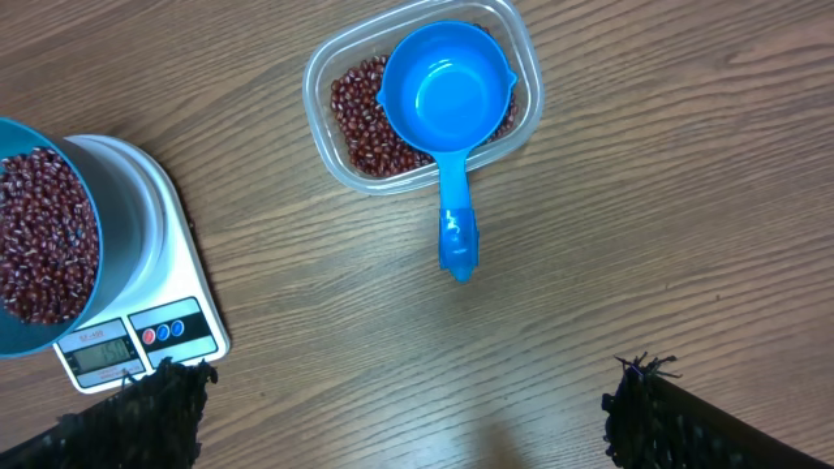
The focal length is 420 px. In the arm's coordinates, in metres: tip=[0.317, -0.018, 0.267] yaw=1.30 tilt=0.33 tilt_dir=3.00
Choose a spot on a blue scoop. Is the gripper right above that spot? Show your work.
Blue scoop: at (450, 77)
Going straight down, the gripper lands at: (429, 242)
Gap right in the picture ≈ 0.015 m
Gap up in the picture ≈ 0.131 m
Picture right, in the arm's axes = (cos(yaw), sin(yaw)) = (cos(1.30), sin(1.30)) = (0.267, 0.964)
Picture up, in the arm's axes = (-sin(yaw), cos(yaw)) = (-0.964, 0.267)
Move = gap right × picture right + gap up × picture up = 0.015 × (0.267, 0.964) + 0.131 × (-0.964, 0.267) = (-0.122, 0.049) m
New position = tip + move = (0.317, -0.018) + (-0.122, 0.049) = (0.195, 0.031) m
Distance to move = √((-0.122)² + 0.049²) = 0.131 m
Lined up (within 0.02 m)? 0.131 ≥ 0.02, so no
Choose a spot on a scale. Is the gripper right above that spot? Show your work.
Scale: at (160, 323)
Going straight down, the gripper lands at: (429, 242)
Gap right in the picture ≈ -0.237 m
Gap up in the picture ≈ -0.074 m
Picture right, in the arm's axes = (cos(yaw), sin(yaw)) = (cos(1.30), sin(1.30)) = (0.267, 0.964)
Picture up, in the arm's axes = (-sin(yaw), cos(yaw)) = (-0.964, 0.267)
Move = gap right × picture right + gap up × picture up = -0.237 × (0.267, 0.964) + (-0.074) × (-0.964, 0.267) = (0.008, -0.248) m
New position = tip + move = (0.317, -0.018) + (0.008, -0.248) = (0.325, -0.266) m
Distance to move = √(0.008² + (-0.248)²) = 0.248 m
Lined up (within 0.02 m)? 0.248 ≥ 0.02, so no
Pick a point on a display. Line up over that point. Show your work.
Display: at (106, 353)
Going straight down, the gripper lands at: (429, 242)
Gap right in the picture ≈ -0.292 m
Gap up in the picture ≈ -0.104 m
Picture right, in the arm's axes = (cos(yaw), sin(yaw)) = (cos(1.30), sin(1.30)) = (0.267, 0.964)
Picture up, in the arm's axes = (-sin(yaw), cos(yaw)) = (-0.964, 0.267)
Move = gap right × picture right + gap up × picture up = -0.292 × (0.267, 0.964) + (-0.104) × (-0.964, 0.267) = (0.022, -0.309) m
New position = tip + move = (0.317, -0.018) + (0.022, -0.309) = (0.339, -0.327) m
Distance to move = √(0.022² + (-0.309)²) = 0.310 m
Already lined up (within 0.02 m)? 0.310 ≥ 0.02, so no
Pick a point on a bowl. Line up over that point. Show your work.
Bowl: at (24, 338)
Going straight down, the gripper lands at: (429, 242)
Gap right in the picture ≈ -0.298 m
Gap up in the picture ≈ -0.066 m
Picture right, in the arm's axes = (cos(yaw), sin(yaw)) = (cos(1.30), sin(1.30)) = (0.267, 0.964)
Picture up, in the arm's axes = (-sin(yaw), cos(yaw)) = (-0.964, 0.267)
Move = gap right × picture right + gap up × picture up = -0.298 × (0.267, 0.964) + (-0.066) × (-0.964, 0.267) = (-0.016, -0.305) m
New position = tip + move = (0.317, -0.018) + (-0.016, -0.305) = (0.301, -0.323) m
Distance to move = √((-0.016)² + (-0.305)²) = 0.305 m
Already lined up (within 0.02 m)? 0.305 ≥ 0.02, so no
